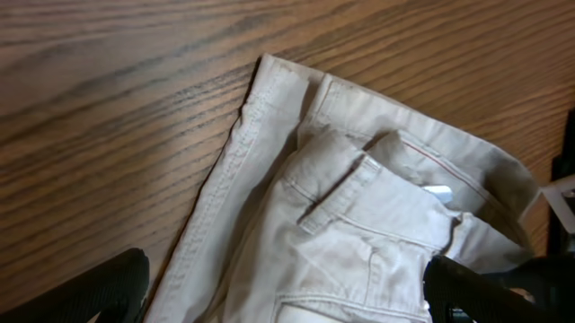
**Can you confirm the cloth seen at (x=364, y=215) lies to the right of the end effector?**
Yes

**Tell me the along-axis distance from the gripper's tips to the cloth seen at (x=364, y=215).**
8.0cm

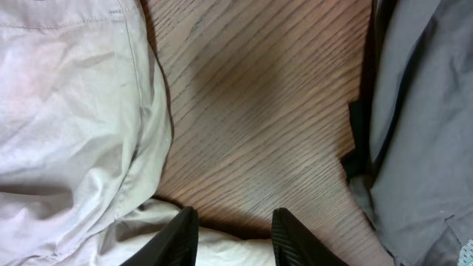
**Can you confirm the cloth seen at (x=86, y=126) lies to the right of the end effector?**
No

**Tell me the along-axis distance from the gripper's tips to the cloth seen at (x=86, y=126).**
14.4cm

